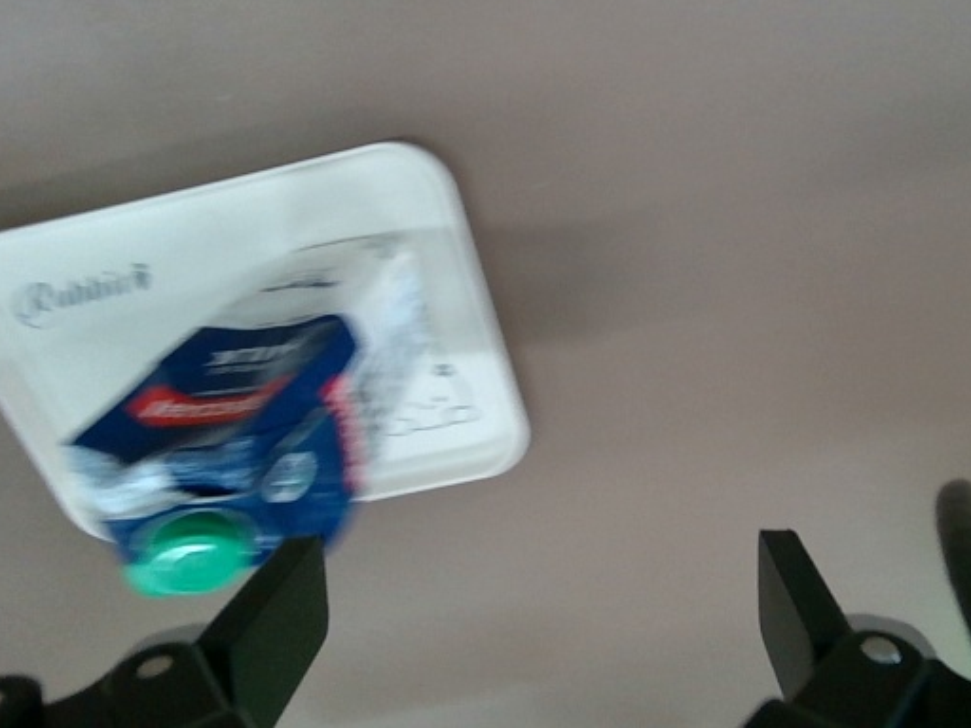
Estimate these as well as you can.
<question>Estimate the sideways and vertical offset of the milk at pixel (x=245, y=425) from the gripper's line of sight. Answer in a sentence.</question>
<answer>Slide 10.3 cm left and 0.1 cm up.</answer>
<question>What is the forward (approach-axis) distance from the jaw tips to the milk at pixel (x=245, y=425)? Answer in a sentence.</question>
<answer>That'd be 8.0 cm.</answer>
